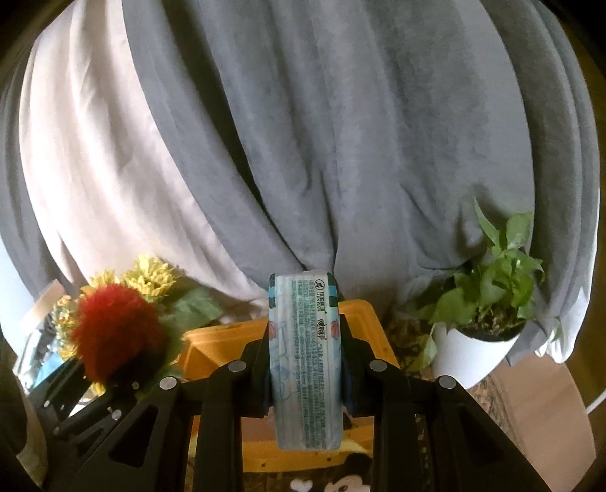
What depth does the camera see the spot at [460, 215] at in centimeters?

approximately 28.6 centimetres

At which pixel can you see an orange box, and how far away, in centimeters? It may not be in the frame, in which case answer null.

[215, 340], 32.0 centimetres

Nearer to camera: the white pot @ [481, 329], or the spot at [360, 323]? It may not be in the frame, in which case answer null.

the white pot @ [481, 329]

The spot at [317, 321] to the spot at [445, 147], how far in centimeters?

approximately 28.5 centimetres

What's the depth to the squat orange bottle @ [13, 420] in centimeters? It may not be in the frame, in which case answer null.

null

